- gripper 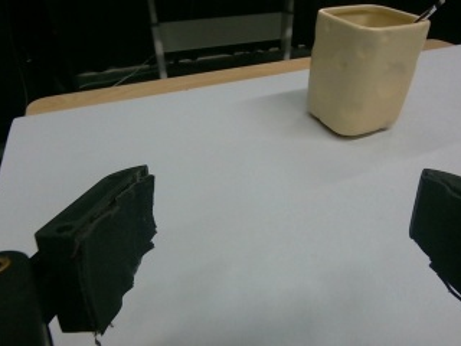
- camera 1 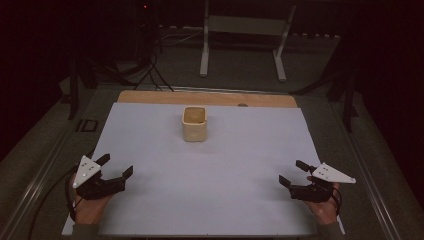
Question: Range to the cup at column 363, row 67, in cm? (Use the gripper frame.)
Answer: Estimated at 26.7 cm.

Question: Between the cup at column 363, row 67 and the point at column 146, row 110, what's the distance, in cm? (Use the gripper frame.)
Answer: It comes to 24.6 cm.

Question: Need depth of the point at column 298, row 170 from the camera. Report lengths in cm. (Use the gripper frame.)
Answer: It's 28.4 cm away.

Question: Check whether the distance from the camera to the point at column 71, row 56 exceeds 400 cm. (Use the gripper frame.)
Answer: no

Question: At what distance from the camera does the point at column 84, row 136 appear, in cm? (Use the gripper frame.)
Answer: Estimated at 34.1 cm.

